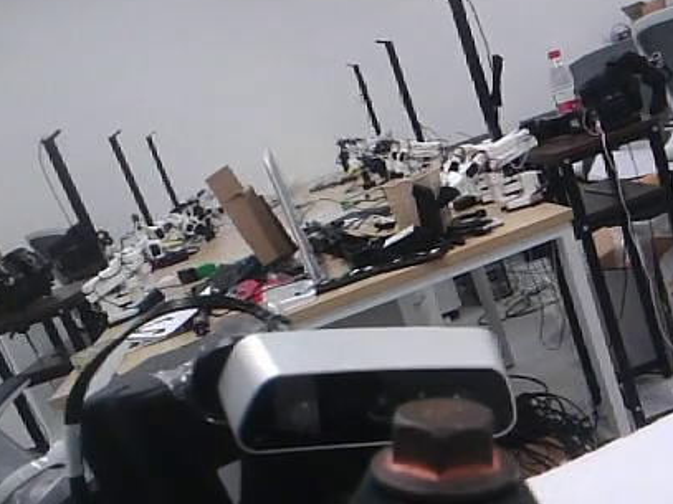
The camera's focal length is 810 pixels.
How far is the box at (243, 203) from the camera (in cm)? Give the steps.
True span: about 29.2 cm
Edges: (220, 168), (280, 258)
Span in pixels = sqrt((280 - 220)^2 + (258 - 168)^2) = 108 px
Distance = focal length * true span / span in pixels = 810 * 29.2 / 108 = 219.0 cm
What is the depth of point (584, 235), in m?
2.091
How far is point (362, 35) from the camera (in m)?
4.369
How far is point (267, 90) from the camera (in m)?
4.375
